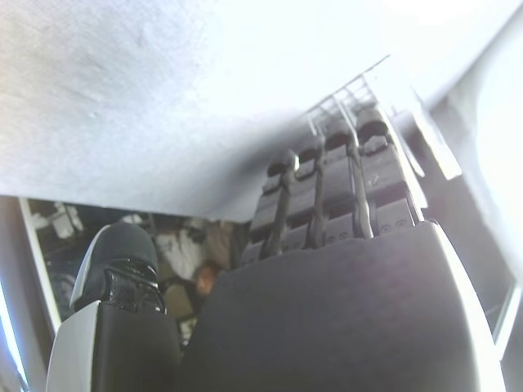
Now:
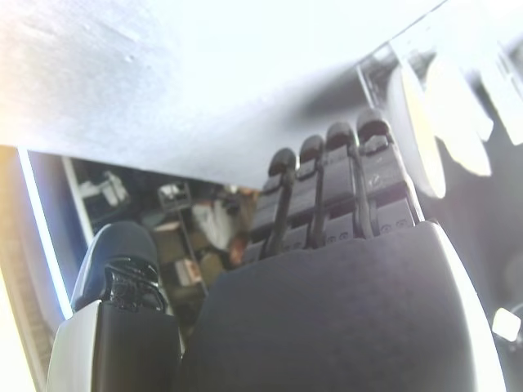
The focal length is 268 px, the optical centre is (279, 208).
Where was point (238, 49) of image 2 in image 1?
[196, 105]
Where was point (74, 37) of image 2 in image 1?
[41, 99]
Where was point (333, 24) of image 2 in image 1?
[280, 86]
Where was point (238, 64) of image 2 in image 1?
[196, 117]
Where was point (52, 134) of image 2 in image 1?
[12, 178]
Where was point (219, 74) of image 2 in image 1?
[179, 125]
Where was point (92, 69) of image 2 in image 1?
[57, 123]
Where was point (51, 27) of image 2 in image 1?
[19, 92]
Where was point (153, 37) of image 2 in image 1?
[116, 97]
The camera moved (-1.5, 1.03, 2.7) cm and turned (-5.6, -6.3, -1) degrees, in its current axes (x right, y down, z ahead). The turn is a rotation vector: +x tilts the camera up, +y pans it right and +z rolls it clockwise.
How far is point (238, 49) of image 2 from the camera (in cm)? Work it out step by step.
Match in image 1: (196, 105)
Lens distortion: small
Corrected for the turn = (196, 105) rotated by (5.6, 6.3, 1) degrees = (227, 76)
Shift in y = 76 - 49 = 27 px
Pixels from centre = 76 - 208 = -132 px
Depth = (focal length * move down - pixels from centre * move ahead) / shift = (268 * 1.03 - (-132) * 2.7) / 27 = (276.04 - (-356.4)) / 27 = 632.44 / 27 = 23.4 cm
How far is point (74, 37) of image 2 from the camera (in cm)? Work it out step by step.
Match in image 1: (41, 99)
Lens distortion: small
Corrected for the turn = (41, 99) rotated by (5.6, 6.3, 1) degrees = (82, 74)
Shift in y = 74 - 37 = 37 px
Pixels from centre = 74 - 208 = -134 px
Depth = (focal length * move down - pixels from centre * move ahead) / shift = (268 * 1.03 - (-134) * 2.7) / 37 = (276.04 - (-361.8)) / 37 = 637.84 / 37 = 17.2 cm
